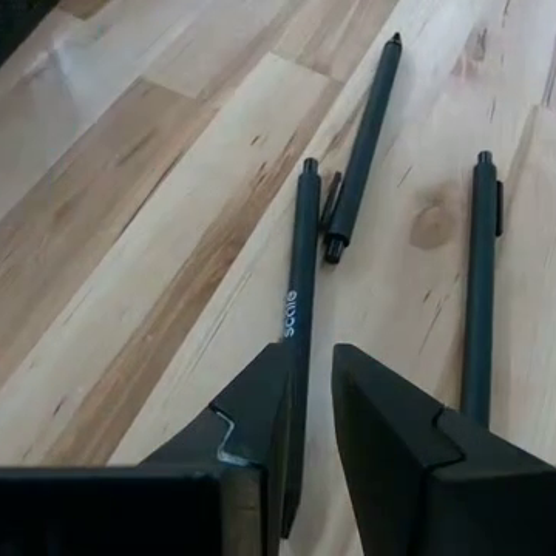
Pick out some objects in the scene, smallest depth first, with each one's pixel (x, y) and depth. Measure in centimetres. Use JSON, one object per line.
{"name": "black pen", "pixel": [298, 301], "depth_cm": 18.6}
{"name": "black pen", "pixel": [340, 215], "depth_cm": 20.3}
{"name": "black pen", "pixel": [487, 190], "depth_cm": 22.0}

